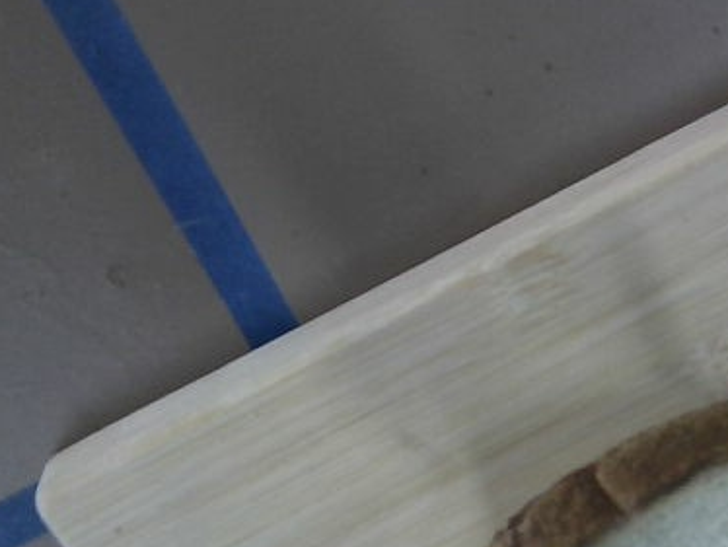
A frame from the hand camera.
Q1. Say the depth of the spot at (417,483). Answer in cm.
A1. ~16.5 centimeters

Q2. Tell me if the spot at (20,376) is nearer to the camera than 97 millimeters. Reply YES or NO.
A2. NO

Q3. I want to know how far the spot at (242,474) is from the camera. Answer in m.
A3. ~0.160 meters

